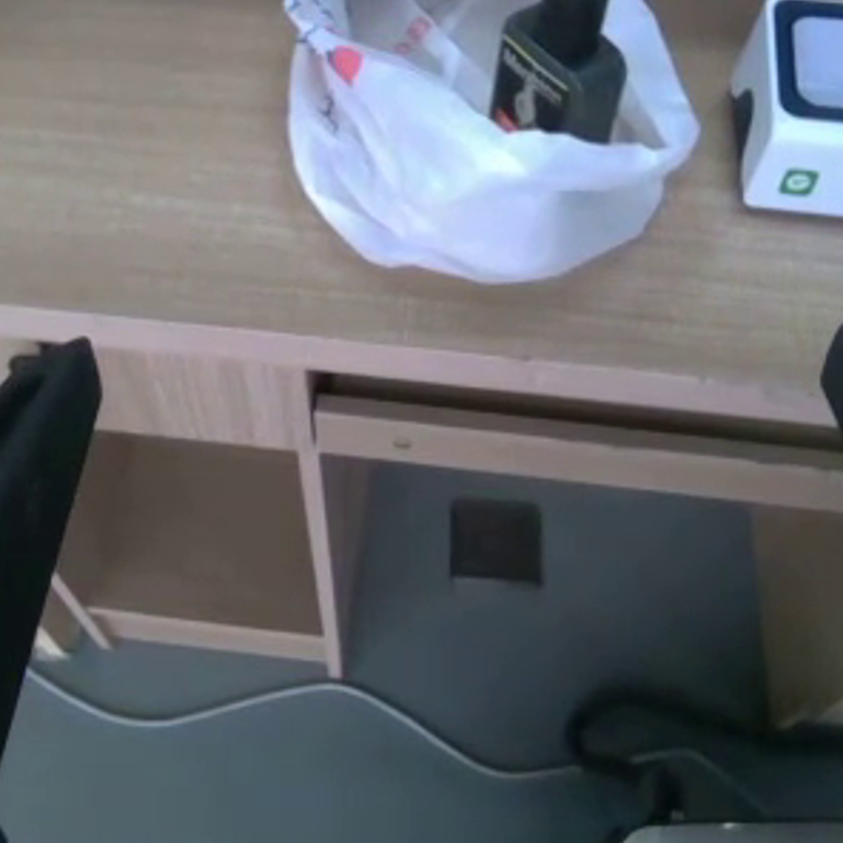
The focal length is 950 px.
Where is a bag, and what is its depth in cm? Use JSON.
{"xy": [457, 197], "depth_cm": 43.4}
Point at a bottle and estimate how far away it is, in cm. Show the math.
Position in the image: (562, 72)
Edges: (503, 38), (619, 54)
Size in the image = sqrt((619 - 503)**2 + (54 - 38)**2) = 117 px
Actual size ~ 5.6 cm
Depth = focal length * actual size / size in the image = 950 * 5.6 / 117 = 45.5 cm
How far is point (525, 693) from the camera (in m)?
1.08
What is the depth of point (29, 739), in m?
1.06
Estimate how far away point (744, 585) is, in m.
1.15
